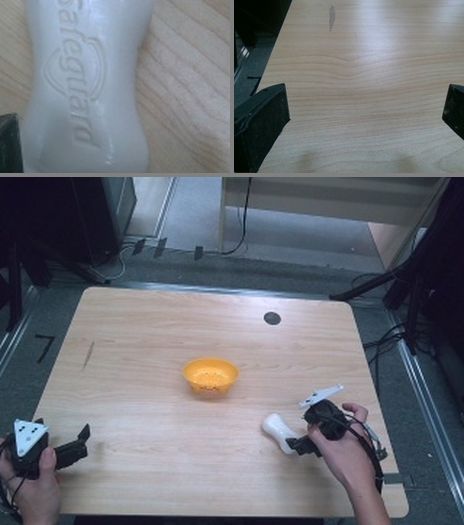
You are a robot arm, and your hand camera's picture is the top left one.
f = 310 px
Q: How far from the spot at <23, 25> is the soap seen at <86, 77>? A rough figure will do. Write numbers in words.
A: six centimetres
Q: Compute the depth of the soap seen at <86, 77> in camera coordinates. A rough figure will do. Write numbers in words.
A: eleven centimetres
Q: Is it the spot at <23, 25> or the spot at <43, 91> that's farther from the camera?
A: the spot at <23, 25>
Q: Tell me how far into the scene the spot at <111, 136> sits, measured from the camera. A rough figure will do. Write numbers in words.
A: eleven centimetres
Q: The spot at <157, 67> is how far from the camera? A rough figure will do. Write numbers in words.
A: fourteen centimetres
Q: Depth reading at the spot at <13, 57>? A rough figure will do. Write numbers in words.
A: fifteen centimetres
